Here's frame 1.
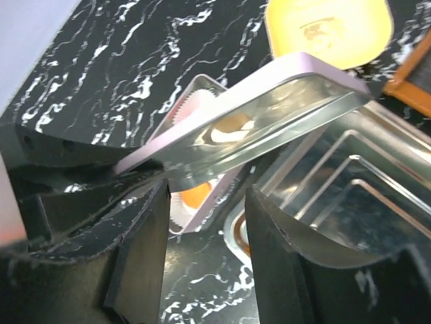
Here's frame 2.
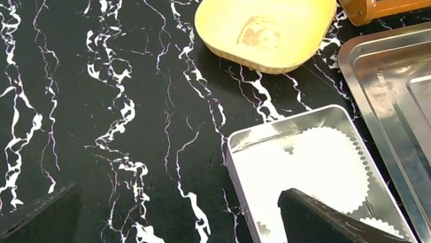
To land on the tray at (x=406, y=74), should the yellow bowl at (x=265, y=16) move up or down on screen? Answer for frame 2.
down
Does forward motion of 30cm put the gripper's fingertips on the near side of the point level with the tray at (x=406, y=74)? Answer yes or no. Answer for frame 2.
no
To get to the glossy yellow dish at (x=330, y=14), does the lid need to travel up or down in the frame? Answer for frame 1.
up
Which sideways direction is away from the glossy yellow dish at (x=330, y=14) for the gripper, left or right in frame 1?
left
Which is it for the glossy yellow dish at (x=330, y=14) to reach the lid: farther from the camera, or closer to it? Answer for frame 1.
closer
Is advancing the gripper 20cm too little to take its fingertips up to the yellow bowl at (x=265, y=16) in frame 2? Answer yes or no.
yes
